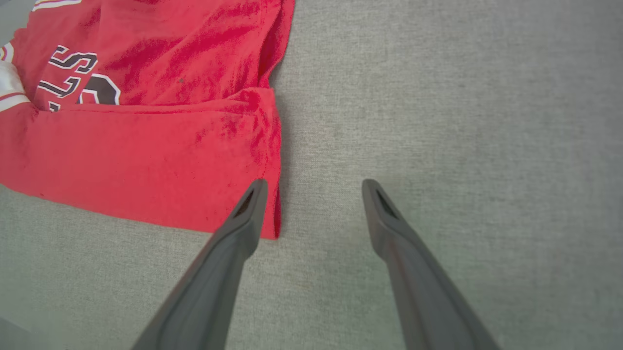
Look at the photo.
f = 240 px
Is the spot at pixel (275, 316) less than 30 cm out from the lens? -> Yep.
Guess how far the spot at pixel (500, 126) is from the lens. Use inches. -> It's 5.4 in away.
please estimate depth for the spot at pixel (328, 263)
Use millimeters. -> It's 146 mm away.
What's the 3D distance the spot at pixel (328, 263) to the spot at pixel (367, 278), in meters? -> Roughly 0.024 m.
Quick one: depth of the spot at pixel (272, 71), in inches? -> About 7.0 in from the camera.
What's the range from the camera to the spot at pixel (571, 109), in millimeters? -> Looks like 131 mm.
